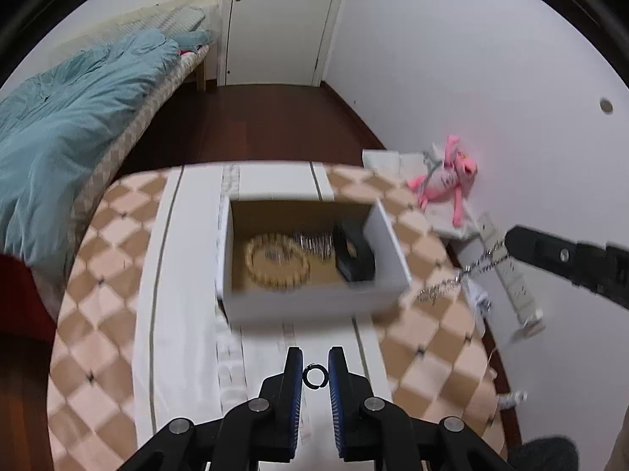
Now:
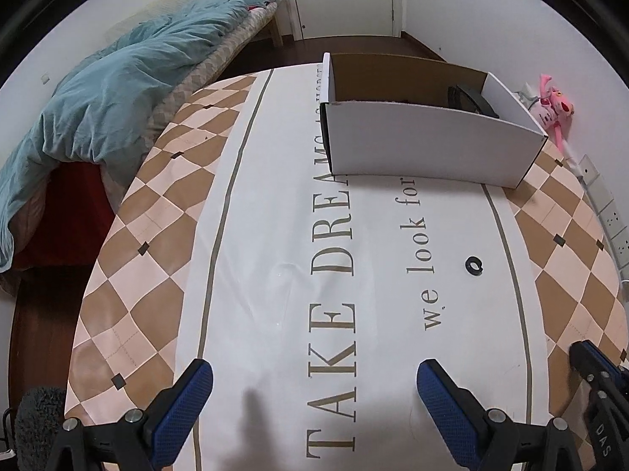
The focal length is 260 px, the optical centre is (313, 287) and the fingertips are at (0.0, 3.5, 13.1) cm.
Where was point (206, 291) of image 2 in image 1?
[152, 425]
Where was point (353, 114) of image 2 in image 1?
[244, 305]
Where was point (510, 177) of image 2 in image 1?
[377, 310]
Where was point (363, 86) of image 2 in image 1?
[261, 221]
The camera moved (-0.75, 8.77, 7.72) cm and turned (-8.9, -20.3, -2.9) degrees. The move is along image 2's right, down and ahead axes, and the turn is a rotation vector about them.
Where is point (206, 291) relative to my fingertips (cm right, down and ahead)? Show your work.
In image 1: (152, 425)
Lens distortion: too large to triangulate
Depth by eye ≈ 17.3 cm
Right of the camera ≈ -7.6 cm
Down from the camera ≈ 0.3 cm
From the fingertips = (right, down, depth) − fingertips = (-7.6, 0.3, 17.3) − (0.0, 3.5, 13.1) = (-7.6, -3.2, 4.2) cm
Is that point where the fingertips would close? no
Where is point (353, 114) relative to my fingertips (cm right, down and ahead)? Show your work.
In image 1: (244, 305)
Lens distortion: too large to triangulate
Depth by eye ≈ 13.9 cm
Right of the camera ≈ 2.6 cm
Down from the camera ≈ -11.2 cm
From the fingertips = (right, down, depth) − fingertips = (2.6, -11.2, 13.9) − (0.0, 3.5, 13.1) = (2.6, -14.7, 0.8) cm
Is that point where the fingertips would close? no
